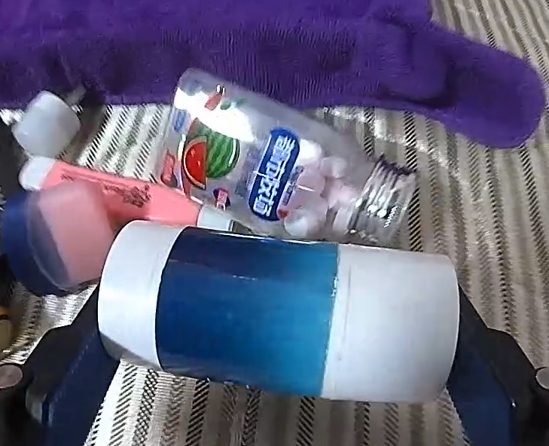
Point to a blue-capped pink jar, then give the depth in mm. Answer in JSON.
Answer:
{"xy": [44, 238], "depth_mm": 132}

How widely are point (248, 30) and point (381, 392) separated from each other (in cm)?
12.2

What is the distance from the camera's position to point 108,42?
0.517ft

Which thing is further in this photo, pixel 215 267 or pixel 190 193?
pixel 190 193

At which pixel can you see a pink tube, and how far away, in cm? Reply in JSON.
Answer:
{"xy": [112, 193], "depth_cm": 15.6}

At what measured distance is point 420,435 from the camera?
120mm

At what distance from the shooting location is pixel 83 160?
0.177 meters

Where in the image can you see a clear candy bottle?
(278, 170)

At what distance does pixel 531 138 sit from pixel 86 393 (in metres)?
0.178

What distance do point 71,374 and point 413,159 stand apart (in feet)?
0.446

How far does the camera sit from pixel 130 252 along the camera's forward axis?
9.8 cm

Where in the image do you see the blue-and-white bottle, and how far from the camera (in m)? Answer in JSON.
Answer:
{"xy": [279, 313], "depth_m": 0.091}

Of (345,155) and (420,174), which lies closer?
(345,155)

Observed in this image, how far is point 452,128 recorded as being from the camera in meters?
0.167

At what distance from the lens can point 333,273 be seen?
9.4 centimetres

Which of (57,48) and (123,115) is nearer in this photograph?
(57,48)

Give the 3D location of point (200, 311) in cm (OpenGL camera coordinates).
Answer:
(-1.5, -1.8, -9.2)

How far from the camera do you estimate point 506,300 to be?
137 mm

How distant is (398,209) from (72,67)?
136 millimetres

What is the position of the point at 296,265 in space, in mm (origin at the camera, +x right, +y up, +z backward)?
(5, -9, -96)

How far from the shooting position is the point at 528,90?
14.2cm
